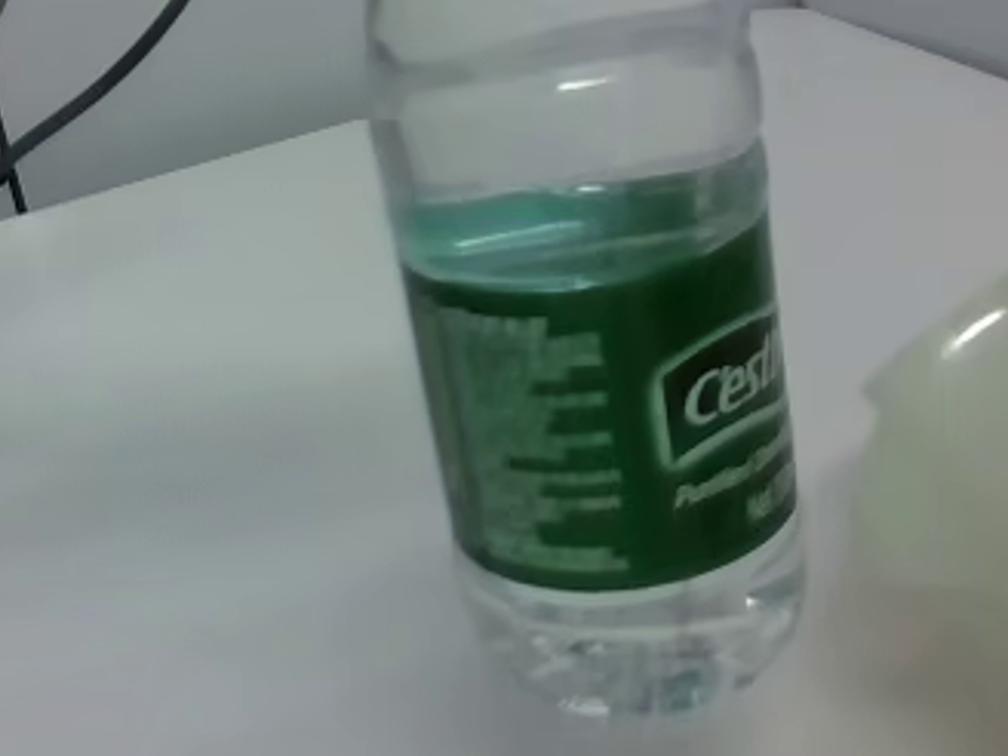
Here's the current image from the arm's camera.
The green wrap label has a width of 5.7 centimeters.
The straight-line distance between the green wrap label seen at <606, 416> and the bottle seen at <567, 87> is 5.2 centimeters.
